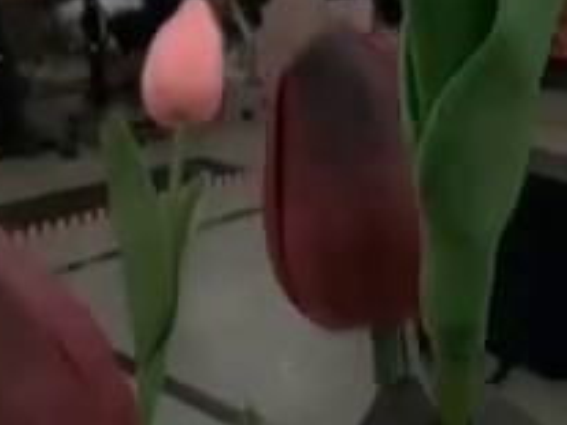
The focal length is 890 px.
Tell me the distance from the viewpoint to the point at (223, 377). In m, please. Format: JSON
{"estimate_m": 2.46}
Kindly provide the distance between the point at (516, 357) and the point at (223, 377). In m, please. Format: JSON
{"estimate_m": 0.81}
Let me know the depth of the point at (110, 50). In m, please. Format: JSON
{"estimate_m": 5.07}
